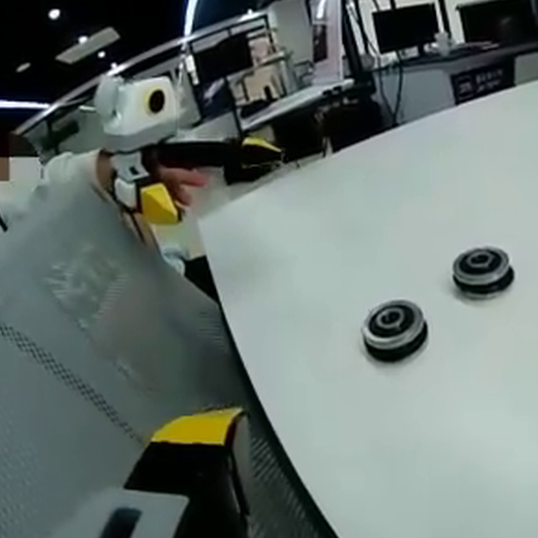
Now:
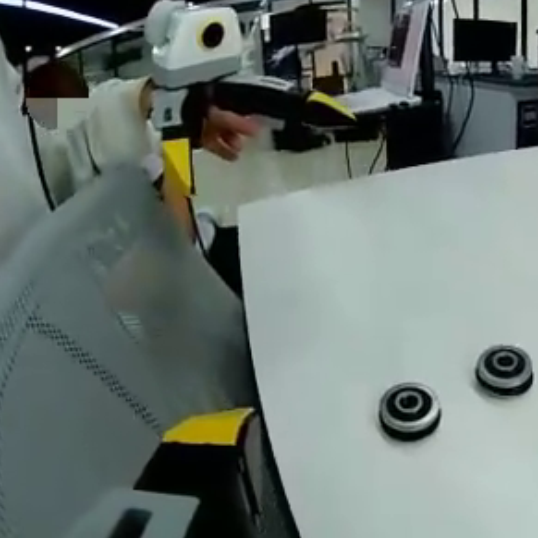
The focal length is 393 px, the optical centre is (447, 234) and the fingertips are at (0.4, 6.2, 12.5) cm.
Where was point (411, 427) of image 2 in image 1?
[397, 342]
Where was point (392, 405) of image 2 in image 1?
[375, 325]
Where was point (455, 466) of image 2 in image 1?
[447, 376]
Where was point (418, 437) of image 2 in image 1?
[405, 354]
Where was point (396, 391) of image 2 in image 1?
[377, 311]
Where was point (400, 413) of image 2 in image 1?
[383, 330]
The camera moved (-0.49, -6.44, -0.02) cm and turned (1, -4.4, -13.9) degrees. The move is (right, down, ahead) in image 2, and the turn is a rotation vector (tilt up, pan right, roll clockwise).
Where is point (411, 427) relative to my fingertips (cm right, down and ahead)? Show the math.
In image 1: (397, 342)
Lens distortion: too large to triangulate
Depth ≈ 23.3 cm
Right of the camera ≈ -2.4 cm
Down from the camera ≈ 12.6 cm
Offset = (right, down, depth) − fingertips = (-2.4, 12.6, 23.3) − (0.4, 6.2, 12.5) = (-2.8, 6.4, 10.8) cm
Would closing now pinch that exact spot? no
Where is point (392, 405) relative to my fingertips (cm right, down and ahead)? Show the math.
In image 1: (375, 325)
Lens distortion: too large to triangulate
Depth ≈ 24.8 cm
Right of the camera ≈ -3.8 cm
Down from the camera ≈ 11.7 cm
Offset = (right, down, depth) − fingertips = (-3.8, 11.7, 24.8) − (0.4, 6.2, 12.5) = (-4.2, 5.5, 12.3) cm
Would closing now pinch that exact spot? no
